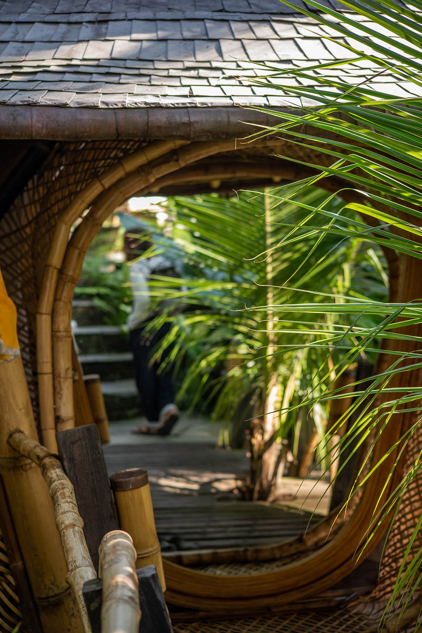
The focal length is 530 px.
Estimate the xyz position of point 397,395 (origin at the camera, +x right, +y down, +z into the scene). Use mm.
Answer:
(583, 247, 1643)

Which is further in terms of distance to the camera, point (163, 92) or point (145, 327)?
point (145, 327)

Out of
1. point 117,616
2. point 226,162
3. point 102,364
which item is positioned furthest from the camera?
point 102,364

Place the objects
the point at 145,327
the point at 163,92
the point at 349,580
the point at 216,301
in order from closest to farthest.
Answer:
the point at 163,92
the point at 349,580
the point at 216,301
the point at 145,327

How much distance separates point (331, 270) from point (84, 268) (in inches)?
225

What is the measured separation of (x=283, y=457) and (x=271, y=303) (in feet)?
3.40

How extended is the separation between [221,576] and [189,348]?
3975 mm

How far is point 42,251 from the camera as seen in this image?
1722mm

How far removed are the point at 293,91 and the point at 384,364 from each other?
4.37 feet

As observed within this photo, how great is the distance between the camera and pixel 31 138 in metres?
1.31

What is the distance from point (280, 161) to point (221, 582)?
1693mm

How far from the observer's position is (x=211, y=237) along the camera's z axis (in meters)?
2.89

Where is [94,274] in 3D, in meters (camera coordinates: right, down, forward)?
(-1.74, -0.63, 7.82)

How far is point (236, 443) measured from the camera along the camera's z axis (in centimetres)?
463

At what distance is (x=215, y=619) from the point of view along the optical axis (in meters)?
1.86

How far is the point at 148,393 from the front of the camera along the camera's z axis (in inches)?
195

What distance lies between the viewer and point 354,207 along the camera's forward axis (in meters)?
0.83

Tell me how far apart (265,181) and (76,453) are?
186 centimetres

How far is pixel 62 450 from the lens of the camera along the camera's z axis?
46.8 inches

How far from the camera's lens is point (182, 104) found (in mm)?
1349

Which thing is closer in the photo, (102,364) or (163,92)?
(163,92)

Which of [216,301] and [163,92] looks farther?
[216,301]

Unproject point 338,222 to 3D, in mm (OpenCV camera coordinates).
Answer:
(802, -590, 3307)
